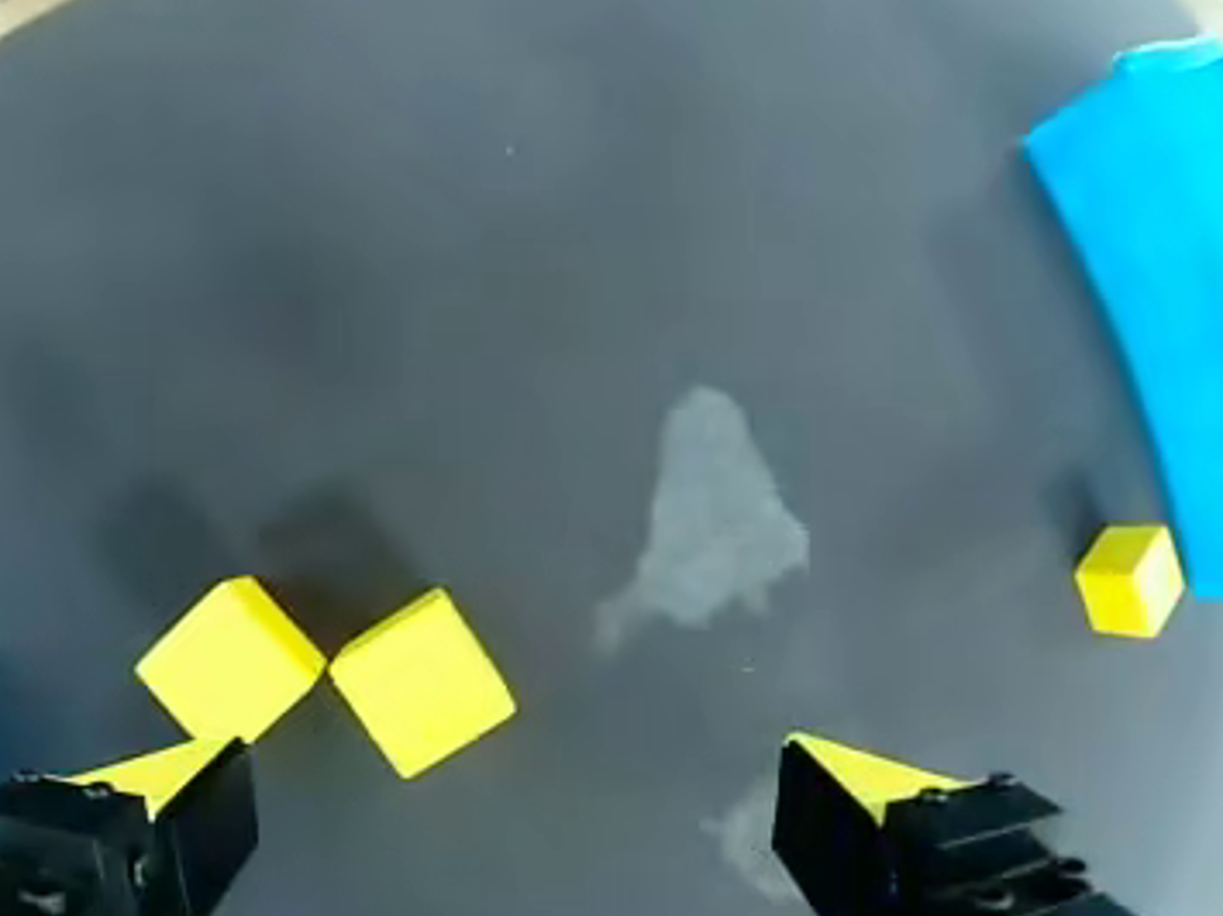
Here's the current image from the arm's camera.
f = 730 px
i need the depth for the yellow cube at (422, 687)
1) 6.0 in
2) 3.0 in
1
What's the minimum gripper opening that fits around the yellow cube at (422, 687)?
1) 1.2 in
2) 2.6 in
1
